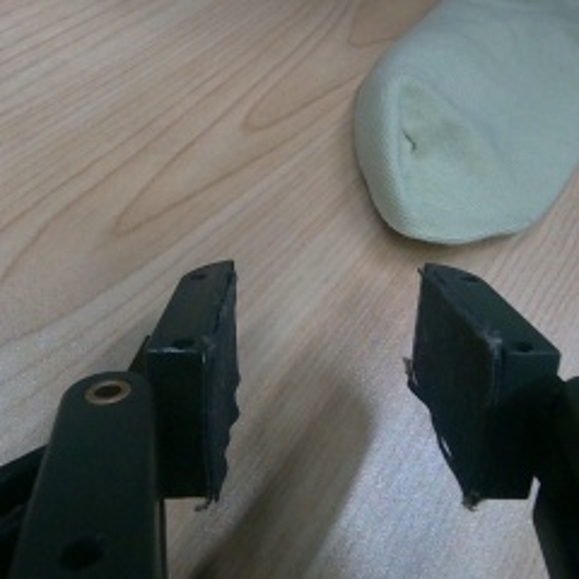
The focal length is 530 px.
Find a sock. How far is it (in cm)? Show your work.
Pixel: (490, 92)
Edge pixels: (411, 31), (573, 168)
Apparent span = sqrt((573 - 411)^2 + (168 - 31)^2) = 212 px
Real span ≈ 7.1 cm
Distance = focal length * real span / apparent span = 530 * 7.1 / 212 = 17.8 cm
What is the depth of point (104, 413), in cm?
6.5
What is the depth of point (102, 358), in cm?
10.7
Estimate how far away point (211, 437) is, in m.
0.074
